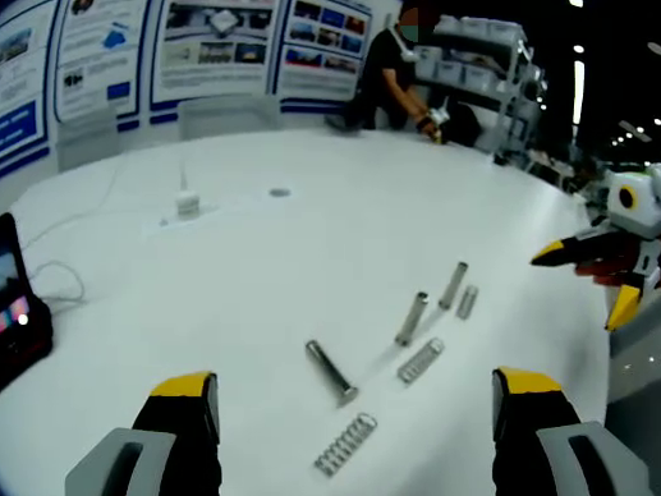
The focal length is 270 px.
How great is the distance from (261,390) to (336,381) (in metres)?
0.058

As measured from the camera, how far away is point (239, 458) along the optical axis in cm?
13.2

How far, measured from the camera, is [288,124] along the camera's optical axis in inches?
88.13

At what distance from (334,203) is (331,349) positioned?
29.5 centimetres

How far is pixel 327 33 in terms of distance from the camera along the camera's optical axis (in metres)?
1.884

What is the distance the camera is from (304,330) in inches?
9.33

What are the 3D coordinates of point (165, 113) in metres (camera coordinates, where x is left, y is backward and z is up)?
(1.198, -1.504, 0.954)

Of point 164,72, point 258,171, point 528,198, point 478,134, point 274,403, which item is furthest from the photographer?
point 478,134

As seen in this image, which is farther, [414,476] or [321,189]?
[321,189]

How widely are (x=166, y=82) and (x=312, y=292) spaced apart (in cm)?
198.1

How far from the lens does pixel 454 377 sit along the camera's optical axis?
203 millimetres

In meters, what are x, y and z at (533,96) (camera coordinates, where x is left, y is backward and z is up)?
(-2.443, -2.232, 1.886)

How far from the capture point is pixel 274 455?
139 millimetres

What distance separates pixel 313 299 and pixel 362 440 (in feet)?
0.483

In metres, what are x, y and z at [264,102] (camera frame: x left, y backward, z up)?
(0.274, -0.951, 0.576)

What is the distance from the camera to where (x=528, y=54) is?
5.097 ft

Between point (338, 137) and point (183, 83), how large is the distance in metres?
1.378

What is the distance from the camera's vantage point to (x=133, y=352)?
0.180 meters

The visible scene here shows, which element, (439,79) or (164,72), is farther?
(439,79)

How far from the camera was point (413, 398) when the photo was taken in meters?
0.186

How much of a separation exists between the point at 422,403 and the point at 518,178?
1315 millimetres

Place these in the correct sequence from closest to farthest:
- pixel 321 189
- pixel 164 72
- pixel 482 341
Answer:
1. pixel 482 341
2. pixel 321 189
3. pixel 164 72
